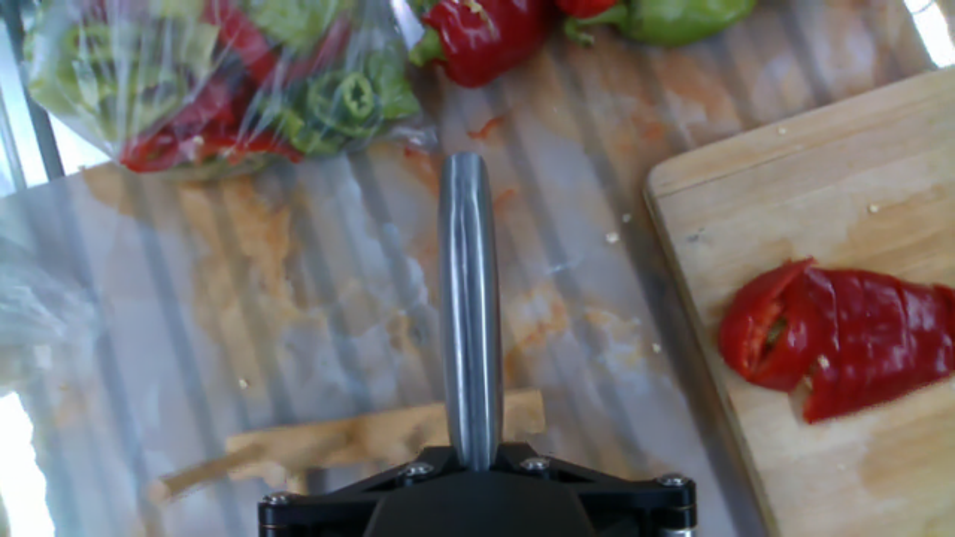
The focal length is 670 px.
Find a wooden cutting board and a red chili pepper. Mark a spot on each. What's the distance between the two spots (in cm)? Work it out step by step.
Wooden cutting board: pixel (827, 187), depth ≈ 33.5 cm
Red chili pepper: pixel (870, 349), depth ≈ 31.2 cm
Difference across the image ≈ 7.8 cm
Depth difference = 33.5 − 31.2 = 2.3 cm
Total distance = √(difference across the image² + depth difference²) = √(7.8² + 2.3²) = 8.1 cm
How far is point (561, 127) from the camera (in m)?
0.363
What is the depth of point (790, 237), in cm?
33.3
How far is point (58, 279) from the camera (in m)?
0.368
